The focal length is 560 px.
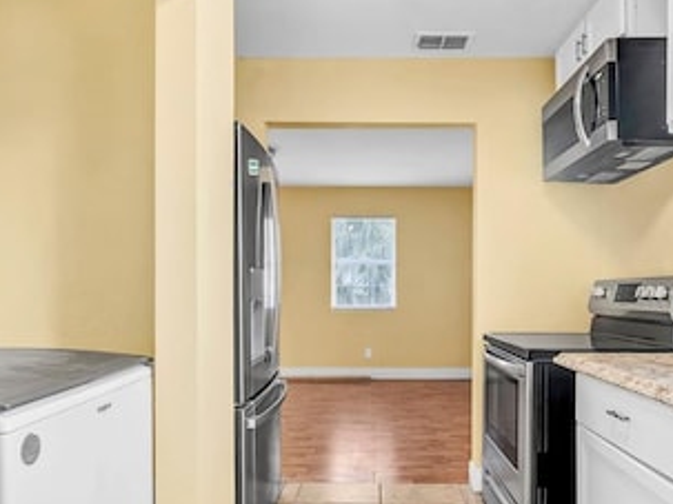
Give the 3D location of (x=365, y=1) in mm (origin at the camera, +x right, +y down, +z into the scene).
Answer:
(144, -1109, 2645)

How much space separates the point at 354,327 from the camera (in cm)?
735

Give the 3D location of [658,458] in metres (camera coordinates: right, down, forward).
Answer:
(0.75, 0.48, 1.21)

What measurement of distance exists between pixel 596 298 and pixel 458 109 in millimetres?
1293

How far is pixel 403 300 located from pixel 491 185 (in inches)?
171

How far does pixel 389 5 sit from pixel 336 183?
14.8 ft

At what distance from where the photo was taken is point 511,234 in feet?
10.2

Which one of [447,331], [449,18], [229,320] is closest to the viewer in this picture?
[229,320]

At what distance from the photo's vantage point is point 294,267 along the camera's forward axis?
7396 mm

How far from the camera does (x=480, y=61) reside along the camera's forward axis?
322 centimetres

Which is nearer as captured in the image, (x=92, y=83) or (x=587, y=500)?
(x=587, y=500)

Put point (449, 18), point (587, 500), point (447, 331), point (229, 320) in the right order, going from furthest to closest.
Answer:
point (447, 331) > point (449, 18) > point (229, 320) > point (587, 500)

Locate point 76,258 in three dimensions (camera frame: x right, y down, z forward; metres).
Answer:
(-0.89, 0.04, 2.00)

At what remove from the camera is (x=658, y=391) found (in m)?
1.19

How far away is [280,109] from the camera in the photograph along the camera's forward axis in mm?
3261

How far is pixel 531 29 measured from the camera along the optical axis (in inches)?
113

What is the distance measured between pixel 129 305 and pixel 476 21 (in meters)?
2.07

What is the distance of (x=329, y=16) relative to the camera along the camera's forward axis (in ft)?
9.16

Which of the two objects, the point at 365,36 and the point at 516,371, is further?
the point at 365,36

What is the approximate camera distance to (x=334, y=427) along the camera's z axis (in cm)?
458

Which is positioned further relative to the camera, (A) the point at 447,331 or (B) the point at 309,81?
(A) the point at 447,331

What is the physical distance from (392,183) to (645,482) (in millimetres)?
6114

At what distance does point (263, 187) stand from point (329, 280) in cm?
510
